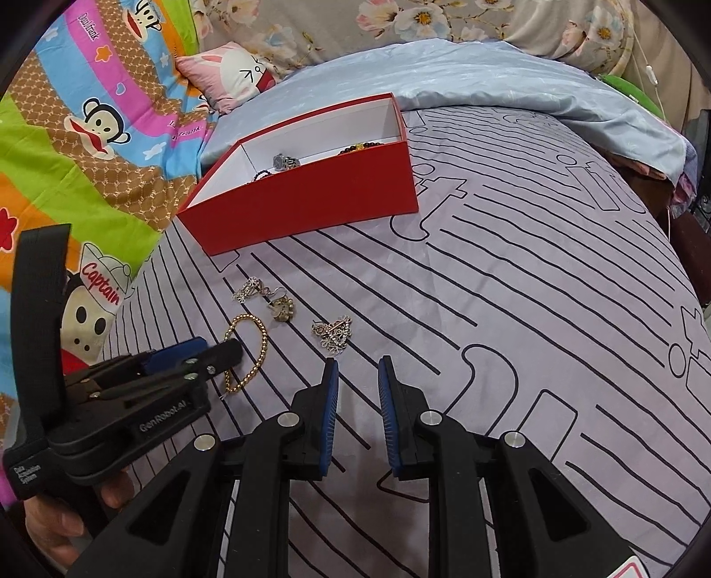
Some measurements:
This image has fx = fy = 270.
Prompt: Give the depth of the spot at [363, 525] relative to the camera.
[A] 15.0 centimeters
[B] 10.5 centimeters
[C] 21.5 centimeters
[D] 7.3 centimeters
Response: B

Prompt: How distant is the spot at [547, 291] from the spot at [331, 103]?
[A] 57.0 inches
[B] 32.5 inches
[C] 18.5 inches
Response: C

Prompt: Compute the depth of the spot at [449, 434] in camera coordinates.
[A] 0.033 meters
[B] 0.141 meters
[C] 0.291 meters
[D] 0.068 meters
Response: D

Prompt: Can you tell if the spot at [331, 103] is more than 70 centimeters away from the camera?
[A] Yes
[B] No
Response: B

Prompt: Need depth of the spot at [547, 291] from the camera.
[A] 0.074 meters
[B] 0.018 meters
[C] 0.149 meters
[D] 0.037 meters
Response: C

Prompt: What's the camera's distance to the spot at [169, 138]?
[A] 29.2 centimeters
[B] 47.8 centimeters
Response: B

